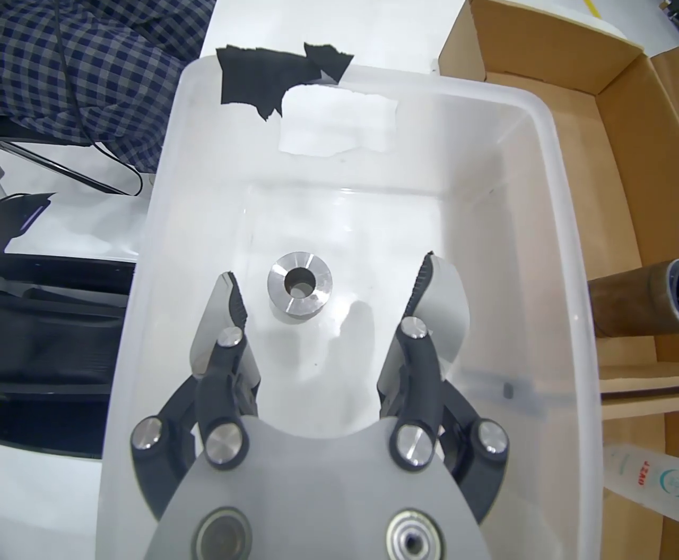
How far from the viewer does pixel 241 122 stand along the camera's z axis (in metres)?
0.16

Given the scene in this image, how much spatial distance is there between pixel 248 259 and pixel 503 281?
0.18 metres

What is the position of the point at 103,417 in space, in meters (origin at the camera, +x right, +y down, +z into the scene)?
(-0.401, 0.262, 0.424)

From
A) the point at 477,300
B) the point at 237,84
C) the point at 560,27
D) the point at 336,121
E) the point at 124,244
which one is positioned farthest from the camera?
the point at 124,244

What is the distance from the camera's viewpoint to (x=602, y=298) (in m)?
0.19

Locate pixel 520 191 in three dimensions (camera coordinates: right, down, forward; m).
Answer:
(0.110, -0.045, 0.140)

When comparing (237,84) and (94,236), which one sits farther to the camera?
(94,236)

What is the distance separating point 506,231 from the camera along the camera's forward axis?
0.15m

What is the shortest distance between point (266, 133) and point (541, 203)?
167 millimetres

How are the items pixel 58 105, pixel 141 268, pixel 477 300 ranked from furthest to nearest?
pixel 58 105 > pixel 477 300 > pixel 141 268

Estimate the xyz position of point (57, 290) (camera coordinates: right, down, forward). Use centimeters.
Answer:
(-56.2, 4.3, 49.3)

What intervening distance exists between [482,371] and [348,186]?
17.1 cm

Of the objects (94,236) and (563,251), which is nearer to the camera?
(563,251)

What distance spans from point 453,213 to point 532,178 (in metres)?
0.08

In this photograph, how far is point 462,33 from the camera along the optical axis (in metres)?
0.21

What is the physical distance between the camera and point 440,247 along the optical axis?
8.38 inches

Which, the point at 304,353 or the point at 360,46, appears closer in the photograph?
the point at 304,353

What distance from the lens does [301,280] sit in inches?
6.13

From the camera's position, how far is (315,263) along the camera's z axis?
0.15 meters

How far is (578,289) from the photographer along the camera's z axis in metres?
0.11

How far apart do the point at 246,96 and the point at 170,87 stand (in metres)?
0.33

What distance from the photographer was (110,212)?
44.3 centimetres

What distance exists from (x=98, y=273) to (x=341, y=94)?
54.4cm
